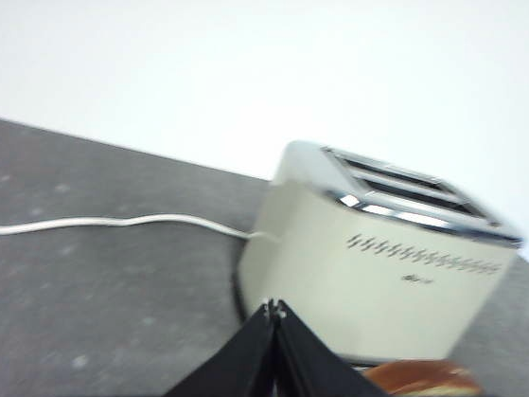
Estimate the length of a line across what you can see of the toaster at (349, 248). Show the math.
Actual span: about 24.2 cm
Edges: (262, 208), (479, 309)
Span in the image = sqrt((479 - 262)^2 + (309 - 208)^2) = 239 px
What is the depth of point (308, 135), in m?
0.849
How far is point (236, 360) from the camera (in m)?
0.093
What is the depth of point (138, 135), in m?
0.756
